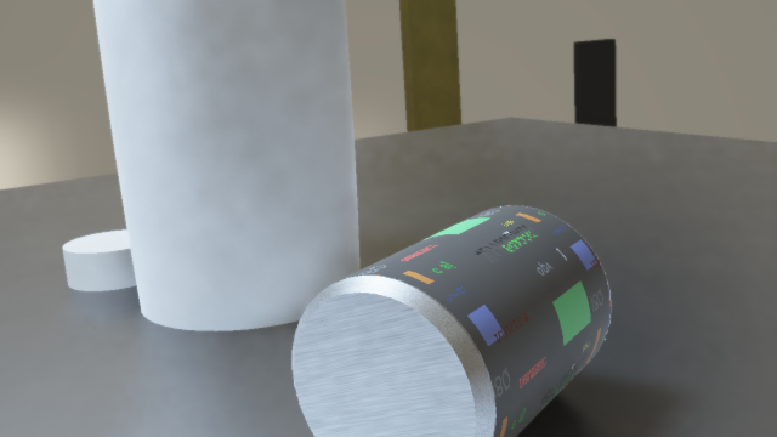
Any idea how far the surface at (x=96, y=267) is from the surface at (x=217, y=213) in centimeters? Roughly 13.8 centimetres
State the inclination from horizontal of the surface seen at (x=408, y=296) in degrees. Roughly 48 degrees
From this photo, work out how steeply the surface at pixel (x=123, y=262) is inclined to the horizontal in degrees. Roughly 90 degrees
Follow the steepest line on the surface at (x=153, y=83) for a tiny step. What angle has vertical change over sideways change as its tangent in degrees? Roughly 90 degrees
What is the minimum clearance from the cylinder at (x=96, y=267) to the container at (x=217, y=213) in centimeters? Roughly 1.6 centimetres
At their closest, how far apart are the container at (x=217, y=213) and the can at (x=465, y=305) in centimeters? Roughly 10.0 centimetres
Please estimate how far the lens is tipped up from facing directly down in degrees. Roughly 77 degrees
